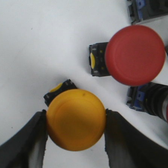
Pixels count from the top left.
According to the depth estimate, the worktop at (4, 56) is 7.0 inches from the camera.
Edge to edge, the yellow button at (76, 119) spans 1.5 inches.
